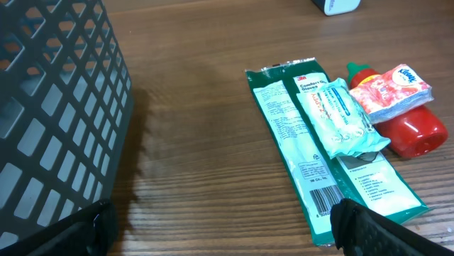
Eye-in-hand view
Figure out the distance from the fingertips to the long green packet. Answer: ~252 mm
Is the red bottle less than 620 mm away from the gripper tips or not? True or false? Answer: true
